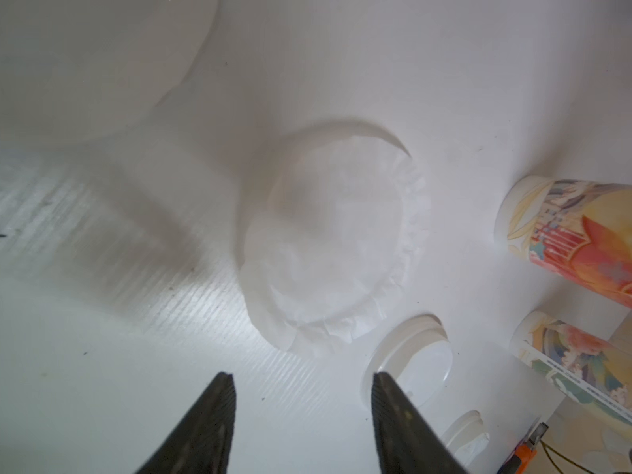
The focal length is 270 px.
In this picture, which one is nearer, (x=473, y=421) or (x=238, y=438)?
(x=238, y=438)

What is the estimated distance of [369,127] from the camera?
133mm

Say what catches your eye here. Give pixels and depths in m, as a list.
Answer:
- paper (331,251): 0.147 m

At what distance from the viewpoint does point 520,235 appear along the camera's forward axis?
0.678 feet

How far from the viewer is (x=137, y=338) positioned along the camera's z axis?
0.113 m

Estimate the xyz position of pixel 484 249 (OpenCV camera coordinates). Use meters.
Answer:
(0.138, 0.010, 0.226)

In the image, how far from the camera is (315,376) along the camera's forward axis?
17.8 cm

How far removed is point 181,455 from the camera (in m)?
0.059

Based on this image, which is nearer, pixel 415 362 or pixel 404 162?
pixel 404 162

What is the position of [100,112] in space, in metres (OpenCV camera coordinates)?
(-0.070, -0.038, 0.082)

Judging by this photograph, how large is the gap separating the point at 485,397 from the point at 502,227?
253 millimetres

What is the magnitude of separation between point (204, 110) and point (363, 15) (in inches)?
3.07

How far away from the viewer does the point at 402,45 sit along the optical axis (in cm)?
12.7

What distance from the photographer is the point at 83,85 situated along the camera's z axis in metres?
0.078

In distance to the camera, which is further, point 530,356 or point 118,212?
point 530,356

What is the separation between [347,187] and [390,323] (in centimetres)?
11.2

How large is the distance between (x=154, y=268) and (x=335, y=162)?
9.3 cm

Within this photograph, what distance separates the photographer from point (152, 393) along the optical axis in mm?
125
